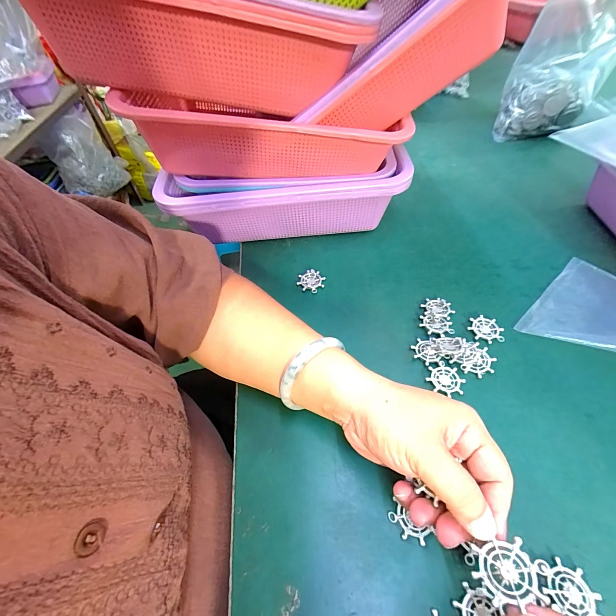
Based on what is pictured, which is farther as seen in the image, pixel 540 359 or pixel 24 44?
pixel 24 44

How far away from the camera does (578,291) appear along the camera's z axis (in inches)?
13.12

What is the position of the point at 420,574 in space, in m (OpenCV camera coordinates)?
(0.076, 0.179, 0.200)

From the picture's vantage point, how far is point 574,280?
346mm

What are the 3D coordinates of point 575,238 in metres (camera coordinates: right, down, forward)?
(0.354, -0.091, 0.394)

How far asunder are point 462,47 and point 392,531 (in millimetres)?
412

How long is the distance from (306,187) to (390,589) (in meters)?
0.350

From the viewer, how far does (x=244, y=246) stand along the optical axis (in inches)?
16.17

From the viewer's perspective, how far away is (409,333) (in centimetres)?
31.6

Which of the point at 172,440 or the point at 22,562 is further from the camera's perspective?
the point at 172,440

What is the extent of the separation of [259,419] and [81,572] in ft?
0.476

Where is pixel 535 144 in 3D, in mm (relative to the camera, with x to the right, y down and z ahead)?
(427, -306, 560)

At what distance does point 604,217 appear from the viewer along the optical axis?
396mm

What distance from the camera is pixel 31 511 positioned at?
0.413 feet

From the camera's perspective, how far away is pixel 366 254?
392 mm

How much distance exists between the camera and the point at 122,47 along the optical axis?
0.787 feet

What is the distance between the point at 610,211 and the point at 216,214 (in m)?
0.499

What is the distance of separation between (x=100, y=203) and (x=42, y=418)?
17.2 centimetres

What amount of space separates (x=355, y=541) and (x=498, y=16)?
0.446 metres

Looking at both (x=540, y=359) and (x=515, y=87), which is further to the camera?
(x=515, y=87)

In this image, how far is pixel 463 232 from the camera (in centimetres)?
41.7

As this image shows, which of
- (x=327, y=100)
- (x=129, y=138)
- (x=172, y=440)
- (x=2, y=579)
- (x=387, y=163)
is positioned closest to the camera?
(x=2, y=579)

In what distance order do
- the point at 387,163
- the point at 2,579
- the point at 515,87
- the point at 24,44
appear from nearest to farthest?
the point at 2,579 < the point at 387,163 < the point at 515,87 < the point at 24,44
